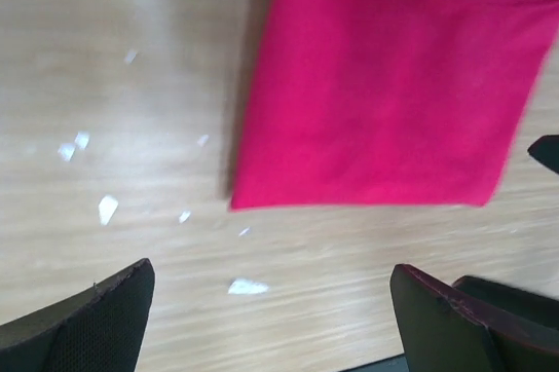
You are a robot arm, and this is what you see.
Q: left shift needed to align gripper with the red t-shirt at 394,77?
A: No
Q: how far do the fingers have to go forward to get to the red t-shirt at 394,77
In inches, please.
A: 5.7
